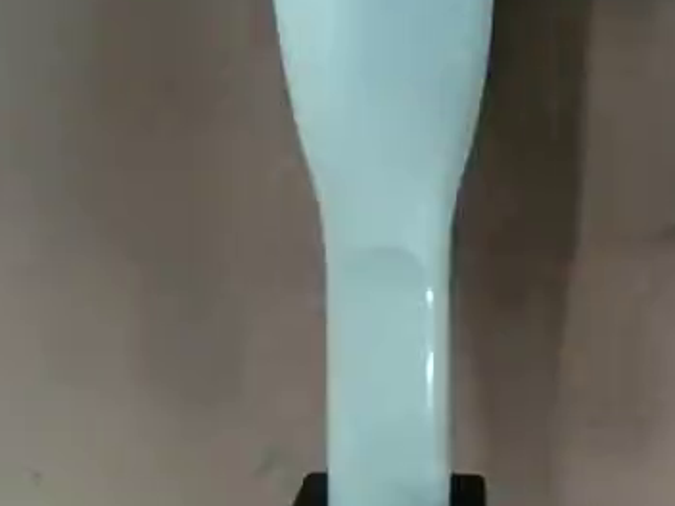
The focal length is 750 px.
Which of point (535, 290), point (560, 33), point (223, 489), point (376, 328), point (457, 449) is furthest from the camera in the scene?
point (223, 489)

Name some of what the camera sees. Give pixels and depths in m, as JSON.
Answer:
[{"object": "brush", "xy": [380, 92], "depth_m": 0.124}]

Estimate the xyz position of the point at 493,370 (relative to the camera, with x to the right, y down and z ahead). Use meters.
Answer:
(0.043, 0.032, 0.200)

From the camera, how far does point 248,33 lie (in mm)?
183

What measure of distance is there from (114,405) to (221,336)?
0.046 meters

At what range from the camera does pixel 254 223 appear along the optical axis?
7.88 inches

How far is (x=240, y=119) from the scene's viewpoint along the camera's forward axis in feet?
0.627

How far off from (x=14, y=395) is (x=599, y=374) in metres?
0.178

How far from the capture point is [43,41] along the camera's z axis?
19.9 centimetres

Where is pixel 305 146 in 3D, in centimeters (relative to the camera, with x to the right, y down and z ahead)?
(-0.5, -1.8, 13.2)

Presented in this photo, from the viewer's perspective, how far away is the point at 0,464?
0.256 metres

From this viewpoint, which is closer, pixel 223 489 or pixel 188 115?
pixel 188 115

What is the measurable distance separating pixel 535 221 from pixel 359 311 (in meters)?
0.073

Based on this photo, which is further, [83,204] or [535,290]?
[83,204]

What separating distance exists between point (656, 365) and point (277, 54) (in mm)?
123

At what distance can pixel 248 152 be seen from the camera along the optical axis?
0.635 feet

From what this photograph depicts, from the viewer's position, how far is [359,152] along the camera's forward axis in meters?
0.126

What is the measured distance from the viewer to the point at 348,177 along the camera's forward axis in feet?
0.417
